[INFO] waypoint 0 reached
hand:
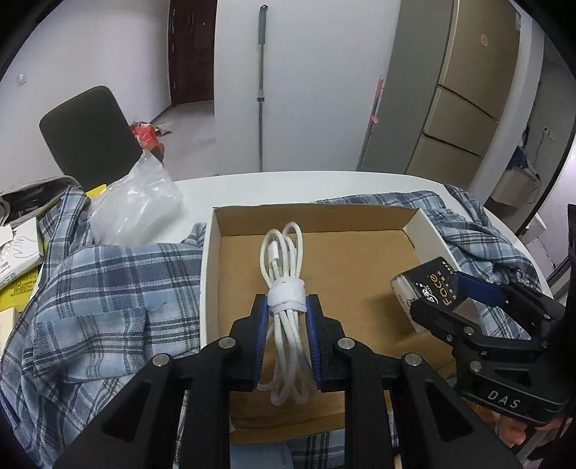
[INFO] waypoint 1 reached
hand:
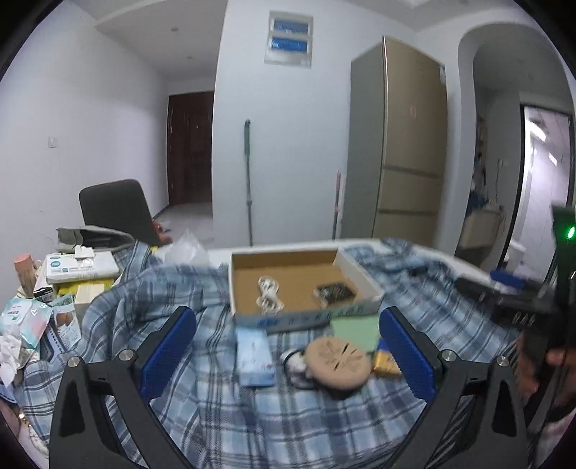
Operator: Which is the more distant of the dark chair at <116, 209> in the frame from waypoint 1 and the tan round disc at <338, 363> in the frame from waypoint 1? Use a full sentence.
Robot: Ranking the dark chair at <116, 209> in the frame from waypoint 1 and the tan round disc at <338, 363> in the frame from waypoint 1 by depth, the farther comes out as the dark chair.
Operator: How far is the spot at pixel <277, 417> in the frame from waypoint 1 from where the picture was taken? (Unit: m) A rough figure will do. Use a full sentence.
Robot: The distance from the camera to the spot at pixel <277, 417> in the frame from waypoint 1 comes out to 0.18 m.
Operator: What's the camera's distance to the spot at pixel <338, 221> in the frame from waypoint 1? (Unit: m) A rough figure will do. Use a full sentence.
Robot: Measured from the camera, the spot at pixel <338, 221> in the frame from waypoint 1 is 1.68 m away.
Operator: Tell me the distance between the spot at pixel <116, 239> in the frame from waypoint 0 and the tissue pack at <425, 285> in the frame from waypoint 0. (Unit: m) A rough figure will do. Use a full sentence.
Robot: The direct distance between the spot at pixel <116, 239> in the frame from waypoint 0 and the tissue pack at <425, 285> in the frame from waypoint 0 works out to 0.27 m.
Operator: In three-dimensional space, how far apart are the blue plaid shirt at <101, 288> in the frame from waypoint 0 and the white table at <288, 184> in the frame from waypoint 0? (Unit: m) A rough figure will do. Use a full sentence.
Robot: Going straight from the blue plaid shirt at <101, 288> in the frame from waypoint 0 to the white table at <288, 184> in the frame from waypoint 0 covers 0.27 m.
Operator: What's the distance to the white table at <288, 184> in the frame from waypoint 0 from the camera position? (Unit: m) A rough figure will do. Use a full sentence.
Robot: The photo places the white table at <288, 184> in the frame from waypoint 0 at a depth of 0.31 m.
